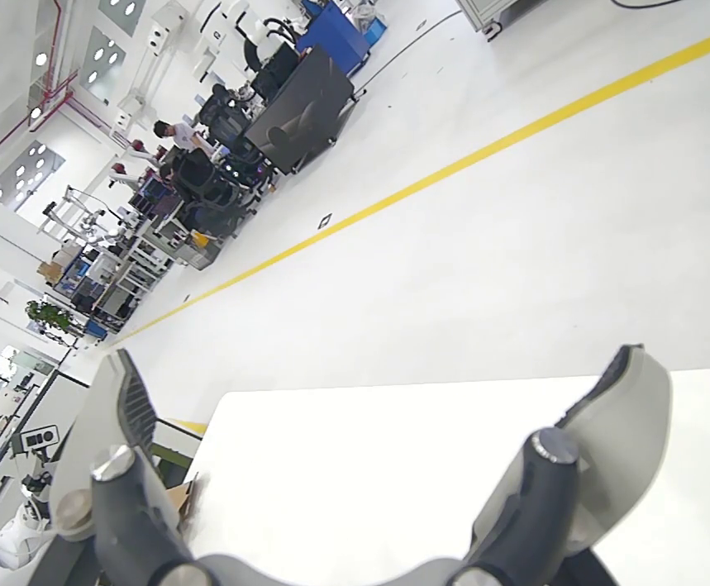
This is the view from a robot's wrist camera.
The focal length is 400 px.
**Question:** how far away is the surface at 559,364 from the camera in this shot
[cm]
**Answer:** 105.1 cm.

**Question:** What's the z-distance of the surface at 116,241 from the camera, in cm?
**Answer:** 538.7 cm.

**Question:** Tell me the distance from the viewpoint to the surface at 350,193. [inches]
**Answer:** 112.6 in.

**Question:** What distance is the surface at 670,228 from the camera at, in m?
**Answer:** 1.049 m.

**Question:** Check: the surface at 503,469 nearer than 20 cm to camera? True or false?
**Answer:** False.

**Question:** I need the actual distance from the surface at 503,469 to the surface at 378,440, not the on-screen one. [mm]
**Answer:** 179 mm.

